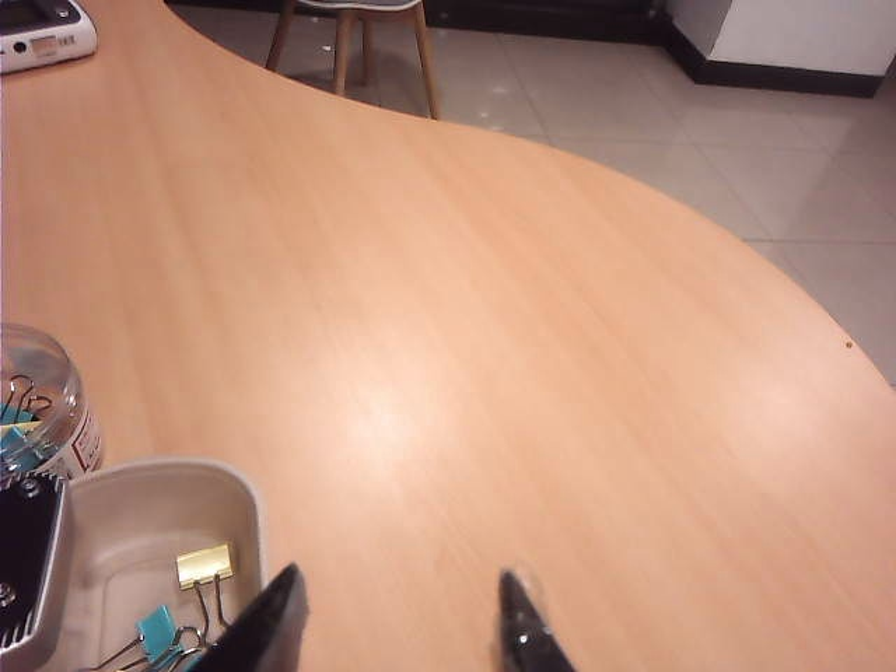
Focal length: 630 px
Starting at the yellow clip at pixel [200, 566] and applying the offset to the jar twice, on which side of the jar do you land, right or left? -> Left
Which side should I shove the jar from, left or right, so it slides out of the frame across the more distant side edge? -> Left
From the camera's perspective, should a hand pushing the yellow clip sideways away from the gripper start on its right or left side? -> Right
